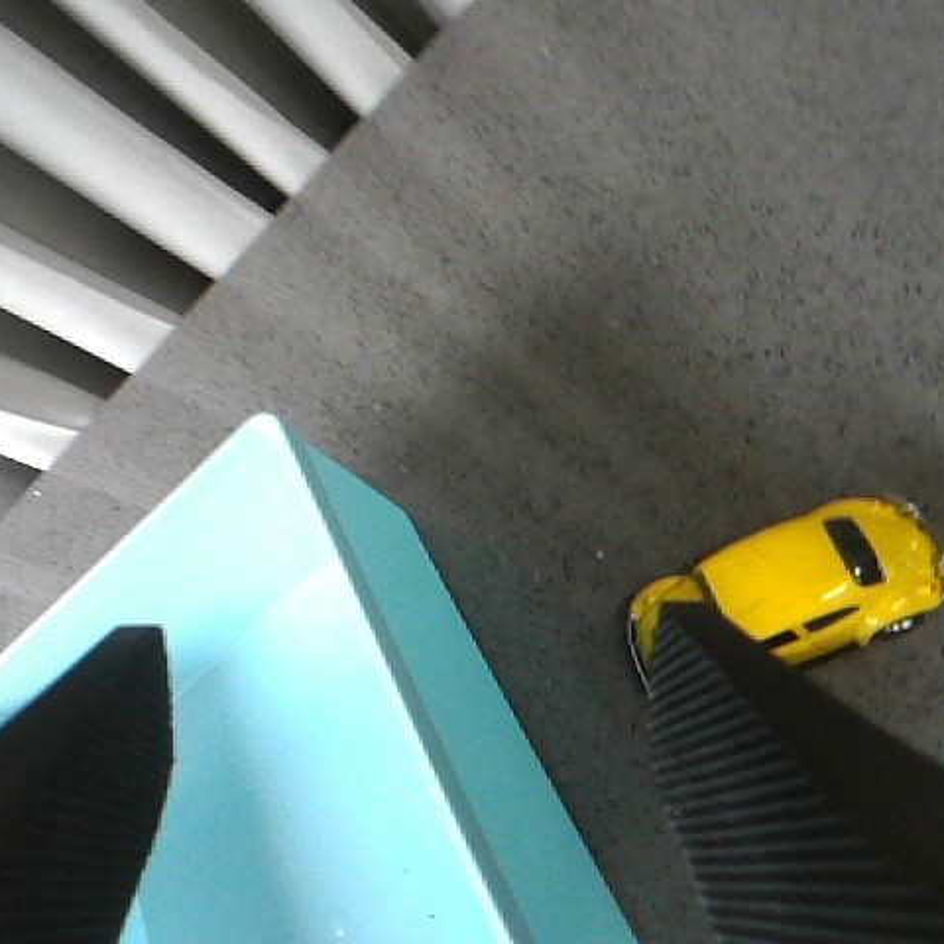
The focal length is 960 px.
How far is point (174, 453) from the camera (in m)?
0.621
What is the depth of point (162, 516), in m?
0.438
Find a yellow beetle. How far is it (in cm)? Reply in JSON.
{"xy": [848, 571], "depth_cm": 32.8}
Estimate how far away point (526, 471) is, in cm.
46.3
